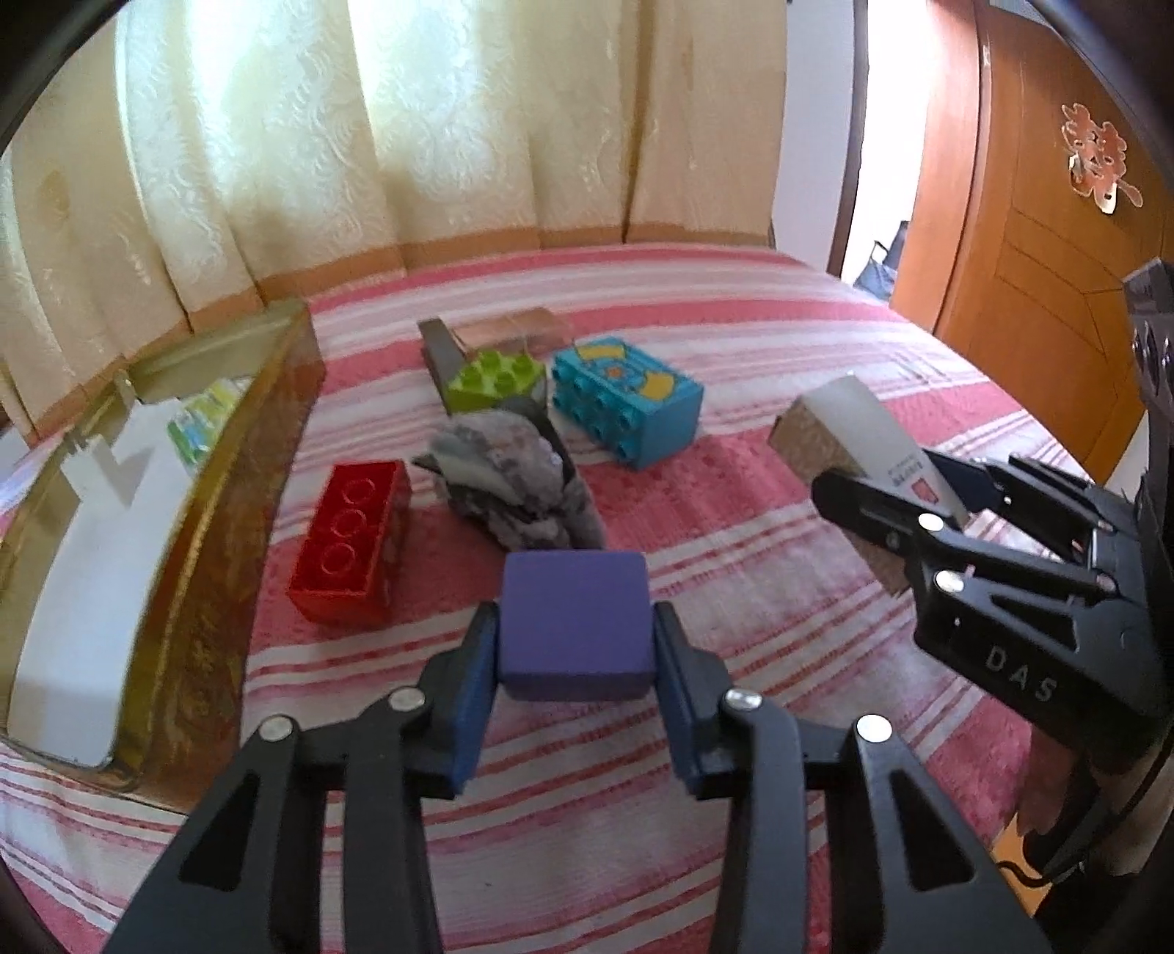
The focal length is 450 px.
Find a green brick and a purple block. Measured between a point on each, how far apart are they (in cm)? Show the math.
Green brick: pixel (495, 376), depth ≈ 17.7 cm
Purple block: pixel (577, 610), depth ≈ 11.0 cm
Offset in the image plane ≈ 8.5 cm
Depth offset = 17.7 - 11.0 = 6.7 cm
Straight-line distance = sqrt(offset in the image plane^2 + depth offset^2) = sqrt(8.5^2 + 6.7^2) = 10.8 cm
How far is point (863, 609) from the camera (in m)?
0.143
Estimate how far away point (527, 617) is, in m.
0.108
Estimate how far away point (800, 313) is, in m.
0.354
